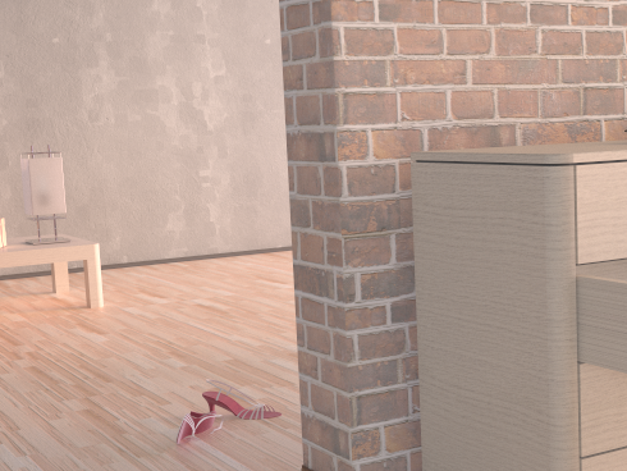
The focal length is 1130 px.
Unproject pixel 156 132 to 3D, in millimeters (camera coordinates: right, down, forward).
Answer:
(-746, -494, 5605)

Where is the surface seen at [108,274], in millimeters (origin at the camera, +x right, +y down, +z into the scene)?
(-932, 181, 5334)

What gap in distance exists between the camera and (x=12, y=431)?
2631 millimetres

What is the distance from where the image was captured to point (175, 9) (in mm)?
5609

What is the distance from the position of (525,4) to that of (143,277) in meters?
3.36

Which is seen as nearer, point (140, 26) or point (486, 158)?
point (486, 158)

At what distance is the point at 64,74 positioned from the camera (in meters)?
5.40

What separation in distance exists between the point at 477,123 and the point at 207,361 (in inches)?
57.8

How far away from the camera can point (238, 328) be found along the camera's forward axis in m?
3.77

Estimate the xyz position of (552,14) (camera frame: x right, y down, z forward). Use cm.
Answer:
(45, -42, 211)

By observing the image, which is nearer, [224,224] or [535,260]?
[535,260]

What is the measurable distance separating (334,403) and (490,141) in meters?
0.56

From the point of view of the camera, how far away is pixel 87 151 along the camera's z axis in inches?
215

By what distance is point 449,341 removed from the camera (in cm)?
186

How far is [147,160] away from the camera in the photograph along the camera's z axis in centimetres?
560

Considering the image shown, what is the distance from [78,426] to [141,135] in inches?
121

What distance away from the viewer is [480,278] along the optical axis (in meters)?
1.77

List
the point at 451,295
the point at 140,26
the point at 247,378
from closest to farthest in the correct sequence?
the point at 451,295, the point at 247,378, the point at 140,26

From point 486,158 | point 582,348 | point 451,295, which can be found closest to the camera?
point 582,348

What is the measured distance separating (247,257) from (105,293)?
1123 mm

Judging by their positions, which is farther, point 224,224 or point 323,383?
point 224,224

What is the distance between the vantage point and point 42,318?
4197 mm

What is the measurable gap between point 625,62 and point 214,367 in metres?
1.50
